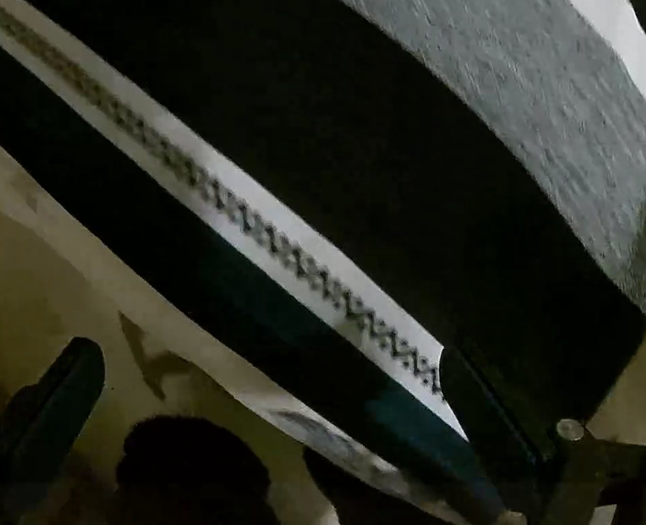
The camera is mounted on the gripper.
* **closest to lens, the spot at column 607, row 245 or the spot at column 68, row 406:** the spot at column 68, row 406
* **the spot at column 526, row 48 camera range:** 6 inches
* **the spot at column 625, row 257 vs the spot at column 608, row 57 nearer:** the spot at column 608, row 57
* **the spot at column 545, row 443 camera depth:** 3 inches
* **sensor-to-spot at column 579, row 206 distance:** 7 inches
